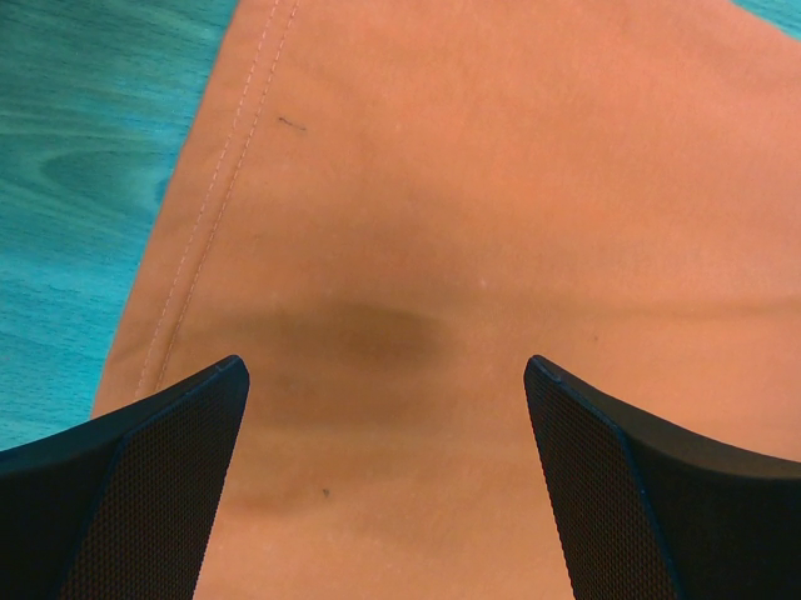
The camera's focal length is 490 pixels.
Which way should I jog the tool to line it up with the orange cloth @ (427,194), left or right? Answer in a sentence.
The orange cloth is positioned to the gripper's right.
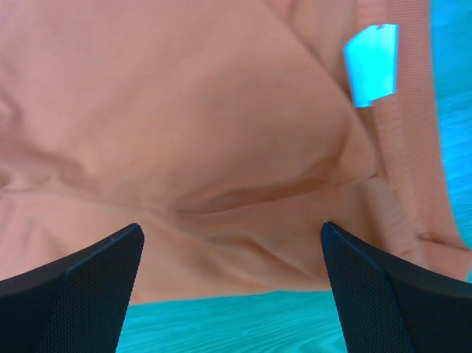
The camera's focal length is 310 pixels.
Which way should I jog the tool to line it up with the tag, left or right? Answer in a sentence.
The tag is positioned to the gripper's right.
